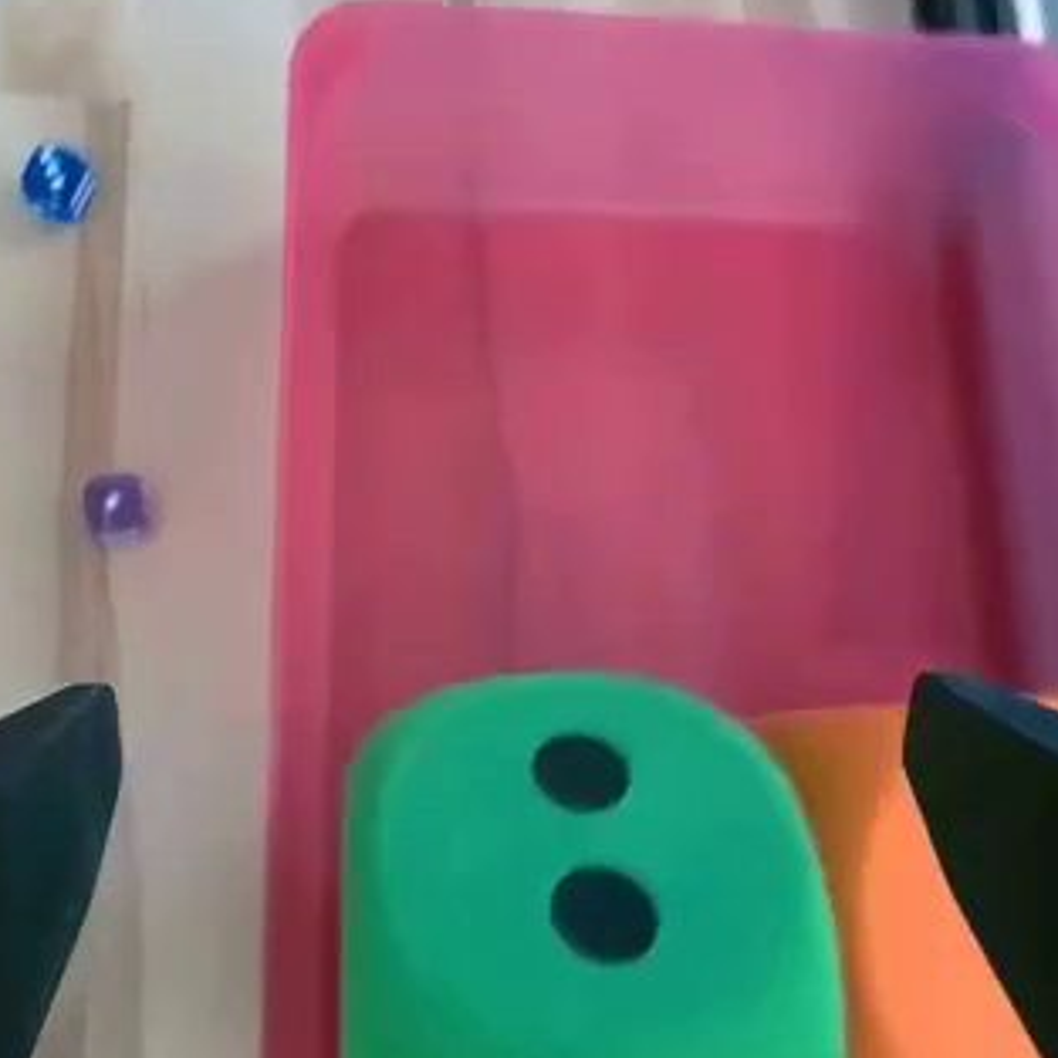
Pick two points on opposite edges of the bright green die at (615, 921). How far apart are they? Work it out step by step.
True span ~ 7.9 cm
Opposite edges: (346, 921), (829, 921)
Span in pixels = 829 - 346 = 483 px
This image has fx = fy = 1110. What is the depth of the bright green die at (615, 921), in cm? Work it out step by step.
Depth = focal length * true span / span in pixels = 1110 * 7.9 / 483 = 18.2 cm
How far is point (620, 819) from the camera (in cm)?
18.7
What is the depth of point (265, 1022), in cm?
24.9
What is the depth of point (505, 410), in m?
0.288
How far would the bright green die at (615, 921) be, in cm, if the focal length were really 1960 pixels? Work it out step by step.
Depth = focal length * true span / span in pixels = 1960 * 7.9 / 483 = 32.1 cm
